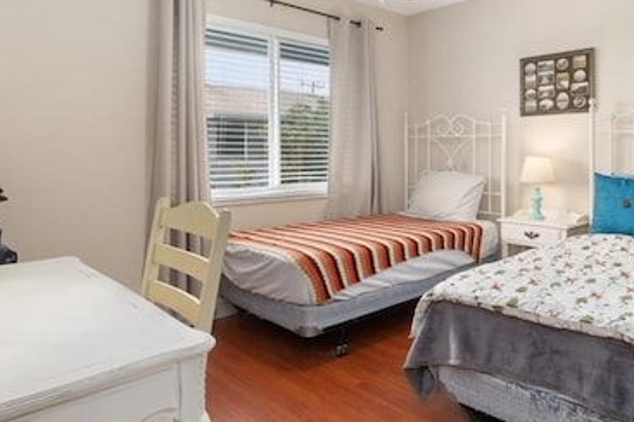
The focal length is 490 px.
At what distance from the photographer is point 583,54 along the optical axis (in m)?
3.25

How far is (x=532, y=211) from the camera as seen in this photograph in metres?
3.50

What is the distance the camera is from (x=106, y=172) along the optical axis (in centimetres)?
300

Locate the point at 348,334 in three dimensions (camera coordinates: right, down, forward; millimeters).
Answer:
(218, 781, 3220)

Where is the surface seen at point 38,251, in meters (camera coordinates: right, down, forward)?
(-1.48, 0.20, 2.83)

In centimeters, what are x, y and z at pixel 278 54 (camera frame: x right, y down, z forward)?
(-28, -123, 374)

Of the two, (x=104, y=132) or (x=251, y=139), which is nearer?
(x=104, y=132)

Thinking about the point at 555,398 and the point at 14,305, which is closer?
the point at 14,305

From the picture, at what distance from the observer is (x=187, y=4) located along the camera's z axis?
3073 millimetres

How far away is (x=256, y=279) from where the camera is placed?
294cm

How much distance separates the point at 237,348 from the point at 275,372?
1.40ft

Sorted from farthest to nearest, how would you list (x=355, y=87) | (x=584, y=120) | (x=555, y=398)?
(x=355, y=87)
(x=584, y=120)
(x=555, y=398)

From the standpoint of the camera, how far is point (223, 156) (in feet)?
11.7

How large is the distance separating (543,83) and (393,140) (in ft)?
4.93

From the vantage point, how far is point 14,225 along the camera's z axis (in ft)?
9.01

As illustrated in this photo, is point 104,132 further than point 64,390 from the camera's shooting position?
Yes

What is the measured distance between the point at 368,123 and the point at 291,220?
3.49 feet

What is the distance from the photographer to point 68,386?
3.20 ft

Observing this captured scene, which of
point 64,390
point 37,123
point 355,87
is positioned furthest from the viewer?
point 355,87

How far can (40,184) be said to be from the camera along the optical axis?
9.17ft

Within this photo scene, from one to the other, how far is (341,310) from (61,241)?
1.61 metres

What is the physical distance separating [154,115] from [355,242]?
1.48 metres

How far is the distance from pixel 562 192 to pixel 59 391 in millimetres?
3490
